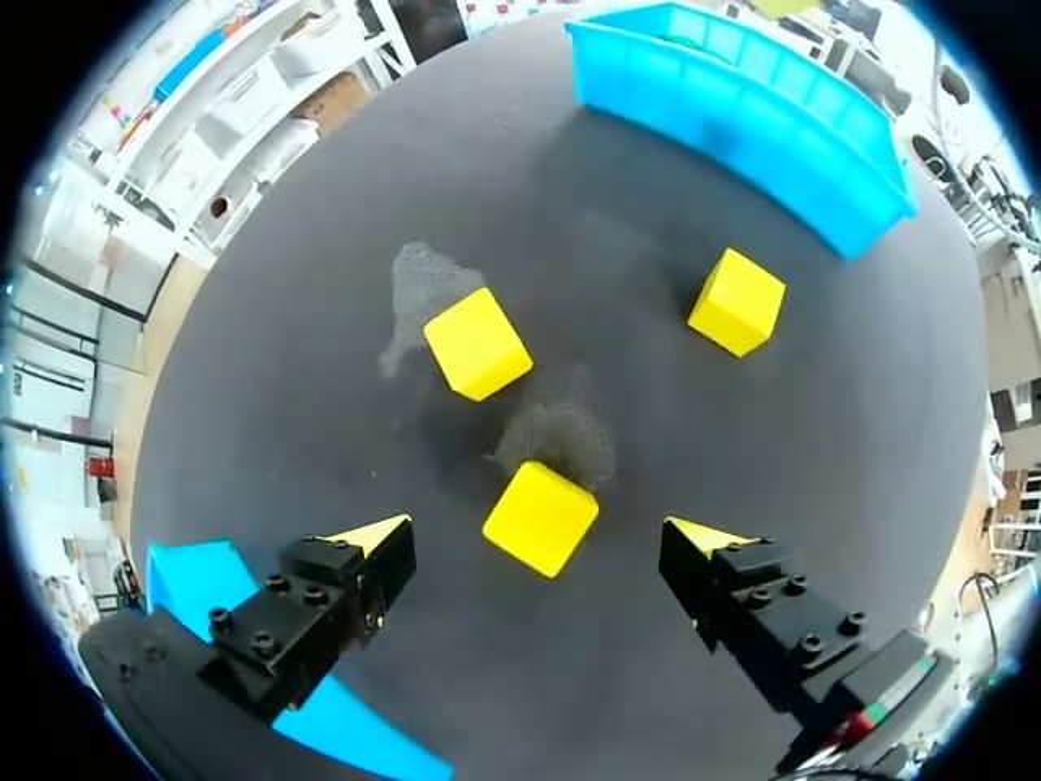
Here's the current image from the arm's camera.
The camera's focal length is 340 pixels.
Q1. gripper aperture needed for the yellow cube near [540, 518] (millimeters)? Answer in a sentence.
A1. To grasp the yellow cube near [540, 518], the gripper must open about 31 mm.

Q2. Which is the closer of the two, the dark table near [617, 210] or the yellow cube near [540, 518]? Answer in a sentence.
A2. Comparing the dark table near [617, 210] with the yellow cube near [540, 518], the nearer to the camera is the yellow cube.

